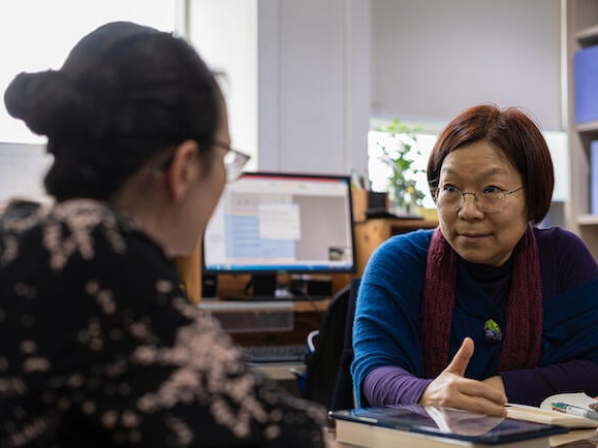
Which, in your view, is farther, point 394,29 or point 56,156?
point 394,29

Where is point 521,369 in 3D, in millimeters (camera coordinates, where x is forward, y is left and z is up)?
(1716, -423, -276)

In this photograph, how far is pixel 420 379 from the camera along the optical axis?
1.54 meters

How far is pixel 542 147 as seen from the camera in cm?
175

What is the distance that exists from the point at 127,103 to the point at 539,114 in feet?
12.8

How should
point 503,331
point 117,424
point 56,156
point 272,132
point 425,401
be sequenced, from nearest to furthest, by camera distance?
point 117,424 < point 56,156 < point 425,401 < point 503,331 < point 272,132

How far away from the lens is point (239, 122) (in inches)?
149

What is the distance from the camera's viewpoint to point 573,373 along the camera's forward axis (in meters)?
1.66

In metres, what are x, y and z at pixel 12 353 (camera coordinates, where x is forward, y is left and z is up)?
(0.68, 0.22, -0.10)

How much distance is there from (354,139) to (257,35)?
0.60 metres

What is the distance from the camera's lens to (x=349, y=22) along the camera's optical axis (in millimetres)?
3836

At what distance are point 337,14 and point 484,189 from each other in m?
2.26

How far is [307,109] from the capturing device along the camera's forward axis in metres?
3.77

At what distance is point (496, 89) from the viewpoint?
430cm

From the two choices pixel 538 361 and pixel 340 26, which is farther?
pixel 340 26

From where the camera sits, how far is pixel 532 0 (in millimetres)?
4390

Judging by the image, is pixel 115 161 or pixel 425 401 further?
pixel 425 401

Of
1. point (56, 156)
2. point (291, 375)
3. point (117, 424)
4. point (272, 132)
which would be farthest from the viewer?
point (272, 132)

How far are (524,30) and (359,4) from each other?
3.20 feet

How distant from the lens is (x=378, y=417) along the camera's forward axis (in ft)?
3.90

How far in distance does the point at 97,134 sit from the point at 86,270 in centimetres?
14

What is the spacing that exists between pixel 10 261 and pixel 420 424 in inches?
24.2

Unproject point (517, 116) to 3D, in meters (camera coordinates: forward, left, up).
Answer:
(1.76, -0.43, 0.21)
